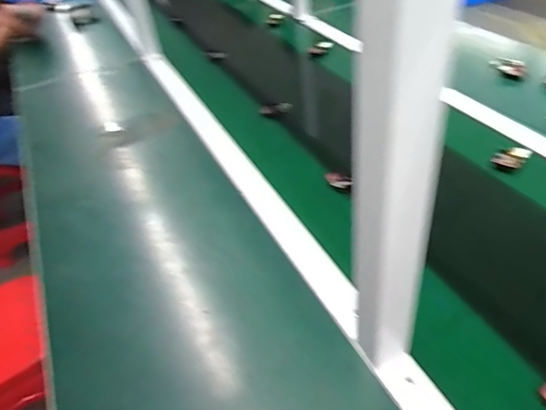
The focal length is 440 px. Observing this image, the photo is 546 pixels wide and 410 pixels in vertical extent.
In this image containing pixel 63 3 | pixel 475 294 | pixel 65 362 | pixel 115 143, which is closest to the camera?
pixel 475 294

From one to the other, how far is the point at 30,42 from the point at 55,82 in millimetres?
320

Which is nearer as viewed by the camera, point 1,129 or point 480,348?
point 480,348

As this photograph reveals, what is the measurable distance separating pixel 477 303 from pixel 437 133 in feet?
1.375

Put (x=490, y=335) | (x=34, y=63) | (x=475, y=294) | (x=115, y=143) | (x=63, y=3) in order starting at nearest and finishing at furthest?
(x=490, y=335) → (x=475, y=294) → (x=115, y=143) → (x=34, y=63) → (x=63, y=3)

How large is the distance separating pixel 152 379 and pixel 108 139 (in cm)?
45.0

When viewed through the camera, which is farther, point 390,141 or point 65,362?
point 65,362

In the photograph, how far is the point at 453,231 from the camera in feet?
2.055

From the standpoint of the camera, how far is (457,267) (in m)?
0.619

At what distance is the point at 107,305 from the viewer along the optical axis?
0.734m

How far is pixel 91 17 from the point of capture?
1.348 m

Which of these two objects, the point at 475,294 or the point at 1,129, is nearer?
the point at 475,294

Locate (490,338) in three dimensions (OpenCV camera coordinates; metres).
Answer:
(0.231, 0.142, 0.446)

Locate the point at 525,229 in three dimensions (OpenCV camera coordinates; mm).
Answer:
(355, 34, 587)

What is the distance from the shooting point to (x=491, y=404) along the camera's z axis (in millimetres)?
428

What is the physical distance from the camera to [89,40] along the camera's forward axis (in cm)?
135.2

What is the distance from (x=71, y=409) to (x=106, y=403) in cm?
5.4

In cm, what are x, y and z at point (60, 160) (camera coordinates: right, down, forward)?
(-38.4, -8.1, 82.7)

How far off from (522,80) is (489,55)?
4.66 inches

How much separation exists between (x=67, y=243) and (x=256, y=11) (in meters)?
1.729

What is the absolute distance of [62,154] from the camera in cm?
83.3

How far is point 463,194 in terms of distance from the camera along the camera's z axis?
0.622 m

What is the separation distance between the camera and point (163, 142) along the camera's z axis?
2.759 ft
